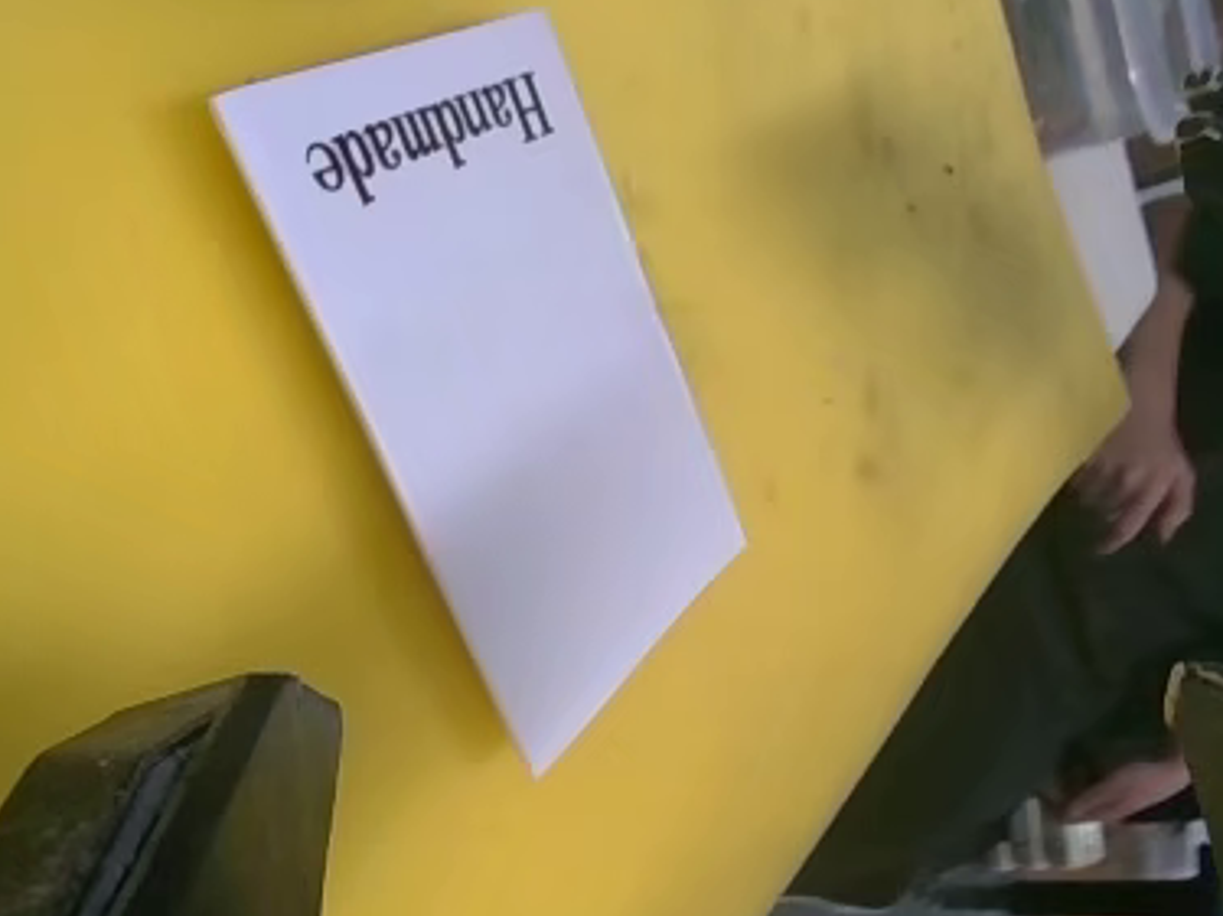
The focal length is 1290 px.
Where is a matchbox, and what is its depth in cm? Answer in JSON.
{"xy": [484, 360], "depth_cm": 16.4}
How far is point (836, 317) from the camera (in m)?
0.270
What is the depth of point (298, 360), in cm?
14.4
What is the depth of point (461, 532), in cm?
15.6
